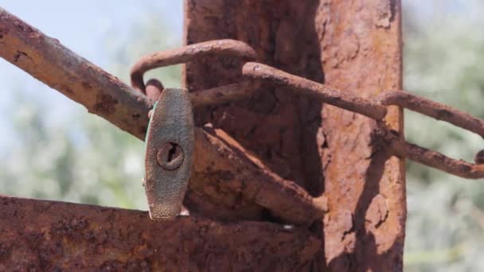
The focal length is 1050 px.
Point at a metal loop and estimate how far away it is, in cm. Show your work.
Position in the image: (189, 56)
Edges: (130, 71), (247, 44)
Size in the image = √((247 - 130)² + (71 - 44)²) = 120 px
Physical size ≈ 3.6 cm
Distance from the camera = focal length · physical size / size in the image = 1050 · 3.6 / 120 = 31.5 cm
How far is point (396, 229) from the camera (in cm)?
32.7
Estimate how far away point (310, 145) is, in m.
0.359
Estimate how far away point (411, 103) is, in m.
0.328
